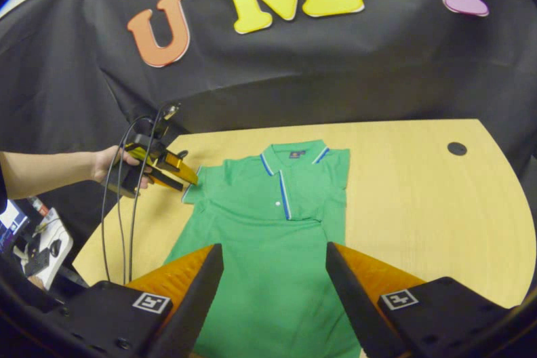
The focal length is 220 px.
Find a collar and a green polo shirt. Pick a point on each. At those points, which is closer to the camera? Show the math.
Collar: at (316, 149), depth ≈ 55.0 cm
Green polo shirt: at (268, 198), depth ≈ 44.5 cm
Compare the depths: 44.5 < 55.0
Answer: green polo shirt
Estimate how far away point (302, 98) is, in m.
0.611
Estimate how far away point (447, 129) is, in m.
0.458
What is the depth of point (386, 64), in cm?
45.2
